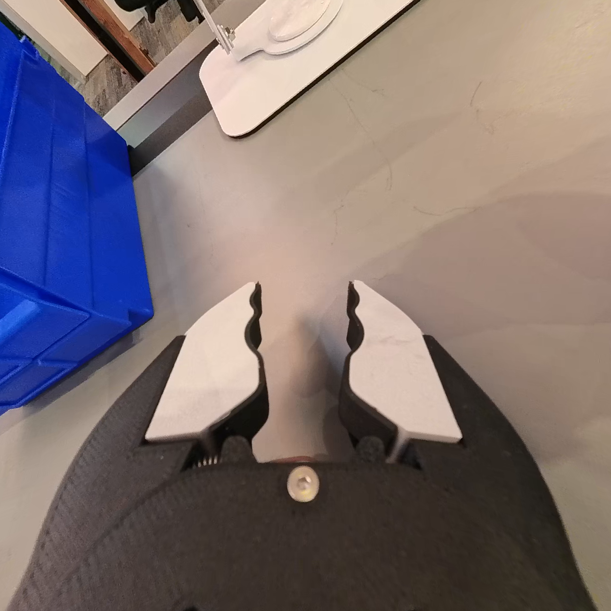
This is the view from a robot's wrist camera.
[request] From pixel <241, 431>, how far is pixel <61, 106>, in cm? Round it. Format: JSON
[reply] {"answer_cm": 35}
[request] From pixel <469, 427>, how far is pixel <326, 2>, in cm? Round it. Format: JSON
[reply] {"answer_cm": 34}
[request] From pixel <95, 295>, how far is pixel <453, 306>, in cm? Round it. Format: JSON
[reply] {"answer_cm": 22}
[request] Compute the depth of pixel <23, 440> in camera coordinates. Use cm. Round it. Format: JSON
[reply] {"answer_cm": 24}
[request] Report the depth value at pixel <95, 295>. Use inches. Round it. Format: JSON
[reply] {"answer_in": 7}
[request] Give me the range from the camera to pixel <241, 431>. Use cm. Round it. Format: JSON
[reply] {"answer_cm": 7}
